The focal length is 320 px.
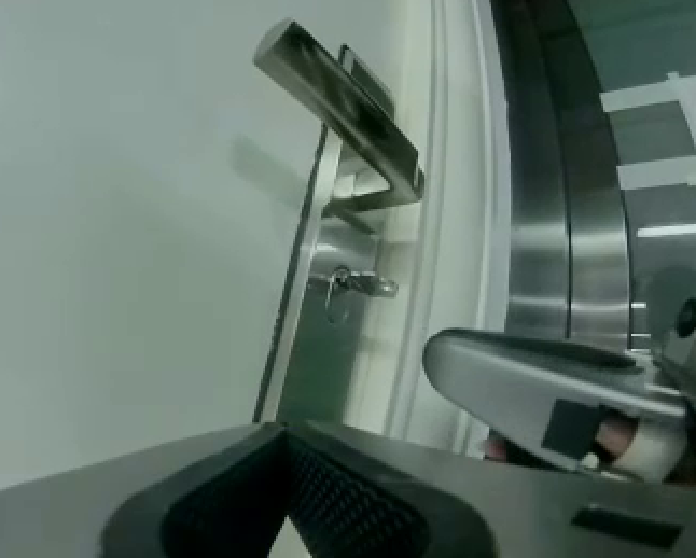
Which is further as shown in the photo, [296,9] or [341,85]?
[296,9]

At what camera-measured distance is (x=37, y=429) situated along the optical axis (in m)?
0.091

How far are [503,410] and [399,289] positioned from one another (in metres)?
0.147

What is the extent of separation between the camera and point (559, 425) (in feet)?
0.311

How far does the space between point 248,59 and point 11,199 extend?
0.155 m

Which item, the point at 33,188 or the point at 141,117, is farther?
the point at 141,117

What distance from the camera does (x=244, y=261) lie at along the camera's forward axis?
0.562 ft

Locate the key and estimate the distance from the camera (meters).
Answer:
[352,283], 0.217 meters

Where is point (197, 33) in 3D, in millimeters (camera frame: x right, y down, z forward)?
(-81, -141, 143)

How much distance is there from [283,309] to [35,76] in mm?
175

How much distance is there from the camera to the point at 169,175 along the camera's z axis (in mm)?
137

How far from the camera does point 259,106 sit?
17.8cm

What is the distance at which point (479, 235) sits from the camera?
31.1 cm

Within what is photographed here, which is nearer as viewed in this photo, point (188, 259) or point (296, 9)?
point (188, 259)

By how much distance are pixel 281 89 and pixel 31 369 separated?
0.209 metres

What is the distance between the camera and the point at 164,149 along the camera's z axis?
0.135 metres

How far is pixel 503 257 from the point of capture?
460 mm

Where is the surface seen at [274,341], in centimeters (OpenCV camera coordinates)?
(-4.2, 3.7, 18.5)
